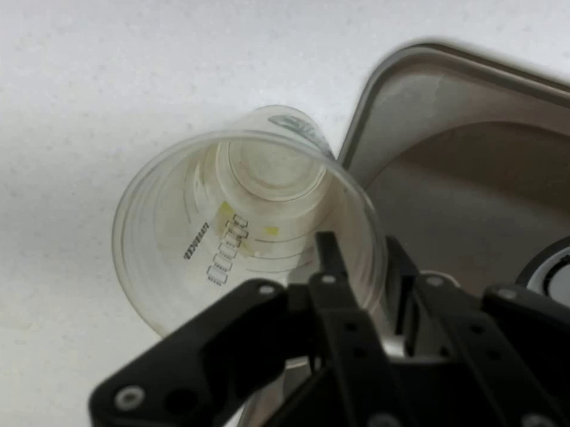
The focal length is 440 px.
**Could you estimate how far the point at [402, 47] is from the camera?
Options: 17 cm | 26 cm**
26 cm

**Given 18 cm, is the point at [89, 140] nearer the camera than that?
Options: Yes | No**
No

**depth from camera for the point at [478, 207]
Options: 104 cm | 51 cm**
51 cm

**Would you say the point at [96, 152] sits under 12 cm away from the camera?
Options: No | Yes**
No

